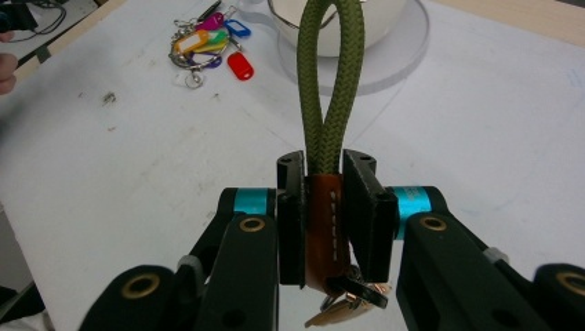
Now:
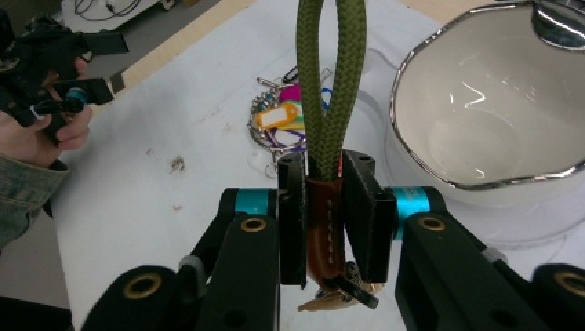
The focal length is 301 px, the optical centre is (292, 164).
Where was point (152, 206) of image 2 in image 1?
[88, 133]
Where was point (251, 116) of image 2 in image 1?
[171, 47]
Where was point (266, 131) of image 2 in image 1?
[185, 55]
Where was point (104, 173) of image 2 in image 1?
[37, 120]
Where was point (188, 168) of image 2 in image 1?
[119, 99]
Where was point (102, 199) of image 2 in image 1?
[38, 140]
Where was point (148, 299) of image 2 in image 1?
on the gripper
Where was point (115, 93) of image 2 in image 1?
[41, 62]
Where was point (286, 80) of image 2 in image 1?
[201, 19]
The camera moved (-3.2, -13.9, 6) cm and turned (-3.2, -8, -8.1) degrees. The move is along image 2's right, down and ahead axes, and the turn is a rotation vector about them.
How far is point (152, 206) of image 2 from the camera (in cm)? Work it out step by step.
Match in image 1: (88, 133)
Lens distortion: small
Without the rotation = (88, 133) rotated by (3.2, 8, 8.1) degrees = (150, 95)
Shift in y = 95 - 206 = -111 px
Pixels from centre = 95 - 164 = -69 px
Depth = (focal length · move down - pixels from centre · move ahead) / shift = (301 · (-13.9) - (-69) · 6) / (-111) = (-4183.9 - (-414)) / (-111) = -3769.9 / (-111) = 34.0 cm
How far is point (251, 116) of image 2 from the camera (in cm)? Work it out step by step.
Match in image 1: (171, 47)
Lens distortion: small
Without the rotation = (171, 47) rotated by (3.2, 8, 8.1) degrees = (233, 20)
Shift in y = 20 - 116 = -96 px
Pixels from centre = 20 - 164 = -144 px
Depth = (focal length · move down - pixels from centre · move ahead) / shift = (301 · (-13.9) - (-144) · 6) / (-96) = (-4183.9 - (-864)) / (-96) = -3319.9 / (-96) = 34.6 cm
